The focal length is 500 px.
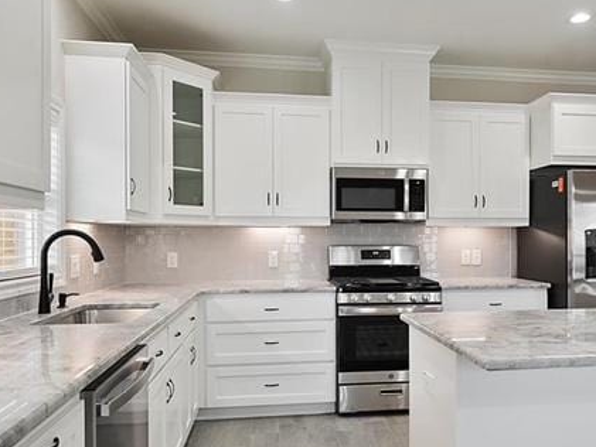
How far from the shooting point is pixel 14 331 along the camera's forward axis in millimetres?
1880

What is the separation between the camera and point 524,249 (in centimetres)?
400

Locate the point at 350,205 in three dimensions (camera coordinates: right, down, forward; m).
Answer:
(0.40, -0.13, 3.72)

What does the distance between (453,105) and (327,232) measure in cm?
140

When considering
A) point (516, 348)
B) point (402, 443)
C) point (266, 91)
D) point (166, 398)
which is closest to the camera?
point (516, 348)

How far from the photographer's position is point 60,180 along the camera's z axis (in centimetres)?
274

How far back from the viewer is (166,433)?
2303 millimetres

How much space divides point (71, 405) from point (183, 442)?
65.2 inches

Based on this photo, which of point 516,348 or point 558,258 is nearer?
point 516,348

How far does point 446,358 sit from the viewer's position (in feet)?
5.51

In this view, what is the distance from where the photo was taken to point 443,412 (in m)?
1.70

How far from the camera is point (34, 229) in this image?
2551 millimetres

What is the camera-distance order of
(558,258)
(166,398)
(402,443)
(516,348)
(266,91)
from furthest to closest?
(266,91)
(558,258)
(402,443)
(166,398)
(516,348)

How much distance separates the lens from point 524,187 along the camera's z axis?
3.87 meters

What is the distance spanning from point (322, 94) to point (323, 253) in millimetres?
1287

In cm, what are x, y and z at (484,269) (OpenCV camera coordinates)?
(160, 39, 416)

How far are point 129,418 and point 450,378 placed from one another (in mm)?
1043

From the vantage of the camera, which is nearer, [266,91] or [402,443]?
[402,443]

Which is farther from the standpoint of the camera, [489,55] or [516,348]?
[489,55]

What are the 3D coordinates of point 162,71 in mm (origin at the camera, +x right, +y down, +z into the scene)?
(-870, -985, 3413)

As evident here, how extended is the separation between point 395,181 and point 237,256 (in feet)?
4.52

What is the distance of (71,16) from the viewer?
2.95m

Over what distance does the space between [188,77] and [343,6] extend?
1.15 meters
